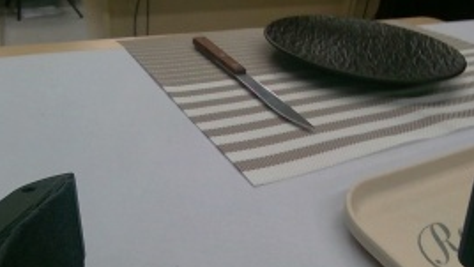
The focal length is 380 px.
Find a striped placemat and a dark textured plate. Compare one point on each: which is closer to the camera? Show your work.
Striped placemat: at (368, 119), depth ≈ 31.1 cm
Dark textured plate: at (366, 50), depth ≈ 43.3 cm
Depths: 31.1 < 43.3
Closer to the camera: striped placemat
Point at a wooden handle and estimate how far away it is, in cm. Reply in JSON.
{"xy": [206, 45], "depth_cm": 40.3}
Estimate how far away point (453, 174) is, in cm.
24.8
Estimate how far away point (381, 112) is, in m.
0.323
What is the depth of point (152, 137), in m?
0.266
